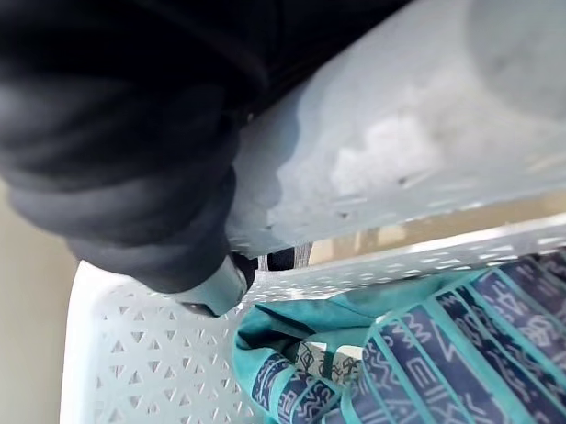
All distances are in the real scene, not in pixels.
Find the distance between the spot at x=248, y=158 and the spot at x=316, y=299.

13.3 centimeters

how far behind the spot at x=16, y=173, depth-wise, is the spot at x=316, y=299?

13.9 centimeters

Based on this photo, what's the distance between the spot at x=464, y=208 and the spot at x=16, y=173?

9.2 centimeters

